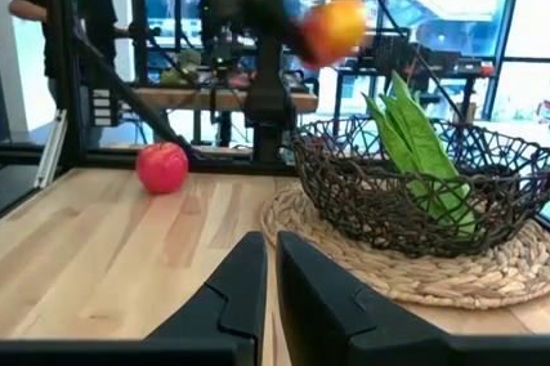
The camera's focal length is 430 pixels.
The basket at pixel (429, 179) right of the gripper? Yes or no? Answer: yes
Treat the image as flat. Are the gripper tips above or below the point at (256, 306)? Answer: above
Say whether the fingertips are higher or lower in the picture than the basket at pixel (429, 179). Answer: lower
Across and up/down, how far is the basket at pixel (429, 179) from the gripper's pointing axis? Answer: right: 6.4 in; down: 2.9 in
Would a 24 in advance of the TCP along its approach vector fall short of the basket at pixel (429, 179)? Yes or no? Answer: no
